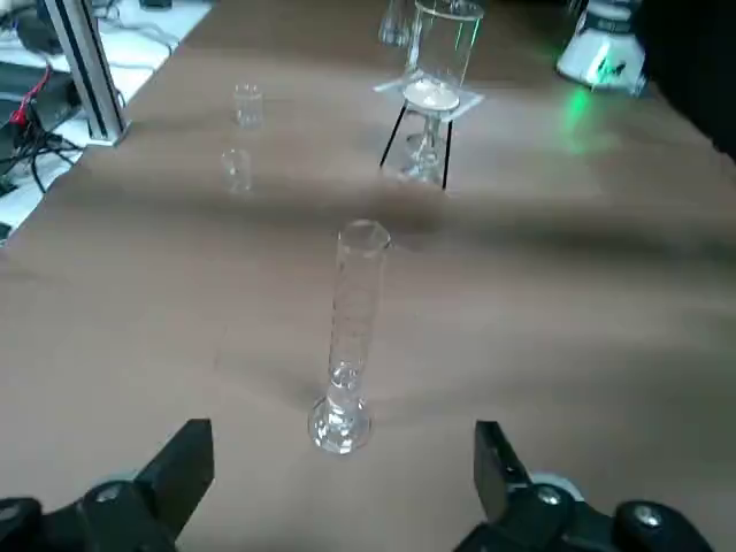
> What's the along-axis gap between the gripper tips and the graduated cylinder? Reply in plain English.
The forward offset of the graduated cylinder from the gripper's fingertips along the approach axis is 171 millimetres.
